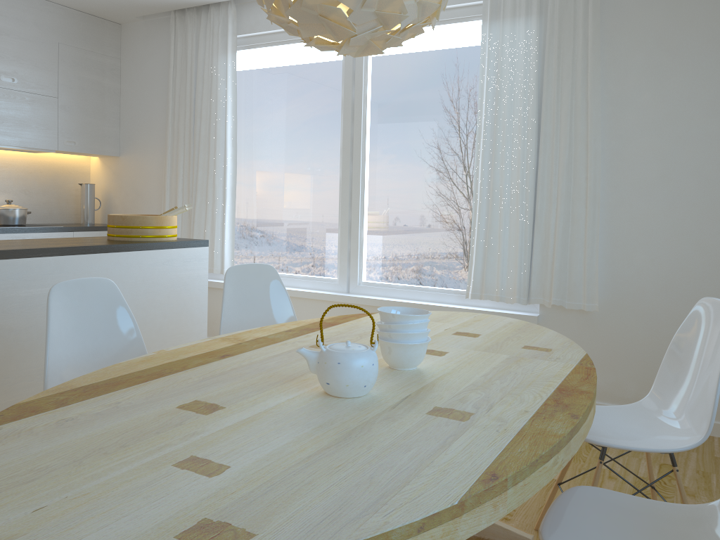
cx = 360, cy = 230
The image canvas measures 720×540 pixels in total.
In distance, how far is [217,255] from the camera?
4828 mm

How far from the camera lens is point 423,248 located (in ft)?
13.8

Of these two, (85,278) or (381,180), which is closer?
(85,278)

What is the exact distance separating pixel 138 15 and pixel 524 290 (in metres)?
3.84

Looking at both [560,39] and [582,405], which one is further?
[560,39]

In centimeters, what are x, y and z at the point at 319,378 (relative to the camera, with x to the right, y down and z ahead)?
(-9, 34, 145)

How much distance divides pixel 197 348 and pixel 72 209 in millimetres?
4230

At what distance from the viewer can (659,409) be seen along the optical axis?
2.16 metres

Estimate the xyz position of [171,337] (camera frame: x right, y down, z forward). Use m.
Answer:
(-1.04, 0.59, 3.42)

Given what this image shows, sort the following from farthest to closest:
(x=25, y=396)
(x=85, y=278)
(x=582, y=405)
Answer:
(x=25, y=396) > (x=85, y=278) > (x=582, y=405)

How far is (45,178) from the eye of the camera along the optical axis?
5294mm

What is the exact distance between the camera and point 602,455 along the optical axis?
6.38 feet

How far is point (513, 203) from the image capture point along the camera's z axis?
369cm

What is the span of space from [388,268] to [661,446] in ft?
8.42

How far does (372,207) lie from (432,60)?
42.4 inches

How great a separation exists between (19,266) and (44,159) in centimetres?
301

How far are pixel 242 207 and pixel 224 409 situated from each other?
146 inches

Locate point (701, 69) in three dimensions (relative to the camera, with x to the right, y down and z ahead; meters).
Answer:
(1.81, -0.86, 3.30)

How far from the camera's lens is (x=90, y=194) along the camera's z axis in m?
5.40

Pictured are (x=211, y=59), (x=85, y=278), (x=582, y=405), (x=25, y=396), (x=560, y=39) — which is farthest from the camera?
(x=211, y=59)

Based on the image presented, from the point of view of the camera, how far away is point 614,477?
2.75 metres

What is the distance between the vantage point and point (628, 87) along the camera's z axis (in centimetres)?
347

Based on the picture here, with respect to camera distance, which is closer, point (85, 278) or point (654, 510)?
point (654, 510)
